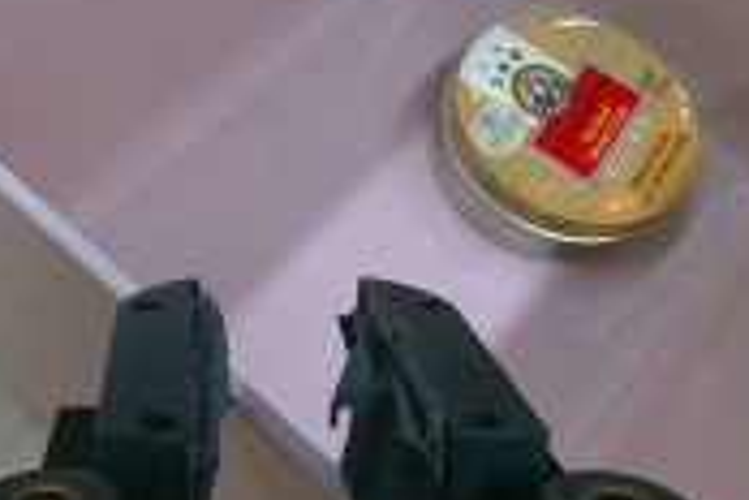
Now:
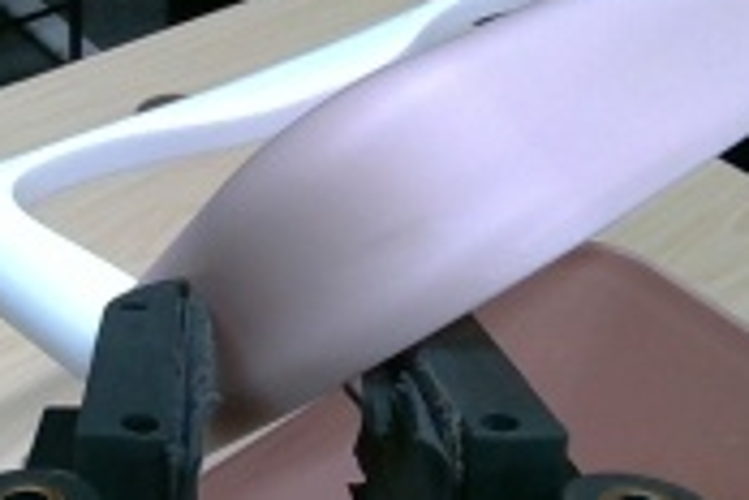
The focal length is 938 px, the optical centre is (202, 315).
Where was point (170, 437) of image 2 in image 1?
on the gripper
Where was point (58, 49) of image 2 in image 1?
out of view
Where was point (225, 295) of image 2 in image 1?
moved
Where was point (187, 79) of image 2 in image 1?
out of view
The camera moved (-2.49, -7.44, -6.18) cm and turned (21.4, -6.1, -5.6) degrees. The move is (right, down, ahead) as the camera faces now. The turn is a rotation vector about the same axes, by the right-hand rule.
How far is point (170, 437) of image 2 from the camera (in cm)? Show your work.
Match in image 1: it moves with the camera, so can't triangulate
Depth ~ 7.5 cm
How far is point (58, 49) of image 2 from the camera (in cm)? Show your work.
Match in image 1: out of view, so can't triangulate
Depth ~ 178.9 cm
